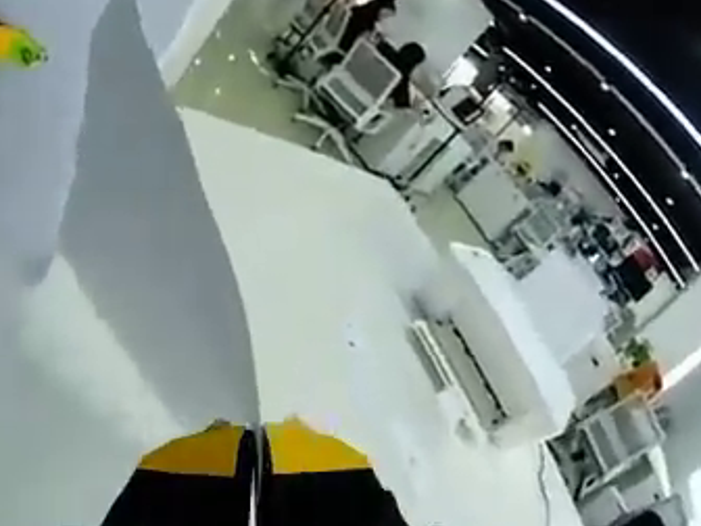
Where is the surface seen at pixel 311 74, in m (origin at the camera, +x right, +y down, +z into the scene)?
(-0.321, -1.823, 3.981)

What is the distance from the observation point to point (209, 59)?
325.9 cm

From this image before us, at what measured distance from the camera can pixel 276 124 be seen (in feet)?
10.613

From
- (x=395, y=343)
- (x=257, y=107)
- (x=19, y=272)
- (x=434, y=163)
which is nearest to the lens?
(x=19, y=272)

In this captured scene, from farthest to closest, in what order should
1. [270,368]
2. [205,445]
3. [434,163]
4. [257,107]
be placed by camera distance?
[434,163]
[257,107]
[270,368]
[205,445]

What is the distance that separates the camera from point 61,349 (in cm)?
31.9

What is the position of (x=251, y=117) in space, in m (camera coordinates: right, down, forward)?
(-0.701, -1.060, 3.027)

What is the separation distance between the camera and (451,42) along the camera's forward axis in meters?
5.835

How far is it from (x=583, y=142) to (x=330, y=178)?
19.573 ft

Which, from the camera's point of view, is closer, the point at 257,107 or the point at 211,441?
the point at 211,441

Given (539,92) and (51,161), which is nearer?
(51,161)

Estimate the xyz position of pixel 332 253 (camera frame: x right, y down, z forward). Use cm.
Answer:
(-3.1, -1.7, 78.2)

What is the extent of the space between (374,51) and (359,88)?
0.301 metres

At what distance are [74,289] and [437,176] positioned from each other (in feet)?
13.965

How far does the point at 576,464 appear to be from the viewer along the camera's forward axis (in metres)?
2.802

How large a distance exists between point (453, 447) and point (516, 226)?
5.232m

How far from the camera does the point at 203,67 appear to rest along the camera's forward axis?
3.070 m

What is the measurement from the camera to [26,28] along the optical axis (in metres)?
0.213

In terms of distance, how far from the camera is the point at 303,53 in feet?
13.457

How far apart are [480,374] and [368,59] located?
261.7 centimetres

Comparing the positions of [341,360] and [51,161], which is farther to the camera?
[341,360]

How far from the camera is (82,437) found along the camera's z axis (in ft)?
0.947

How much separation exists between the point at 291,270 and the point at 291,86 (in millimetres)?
3698
